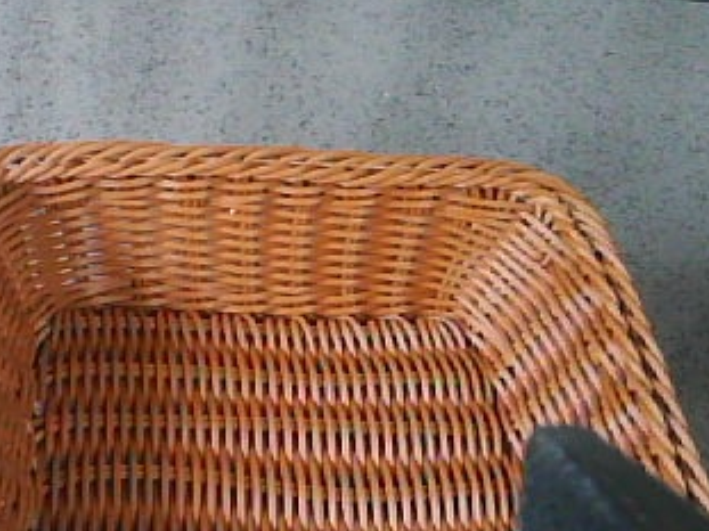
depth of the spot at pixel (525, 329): 433 mm.
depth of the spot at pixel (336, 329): 439 mm.
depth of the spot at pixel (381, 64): 573 mm.
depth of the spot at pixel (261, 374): 418 mm.
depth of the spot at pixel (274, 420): 406 mm.
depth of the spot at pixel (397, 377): 429 mm.
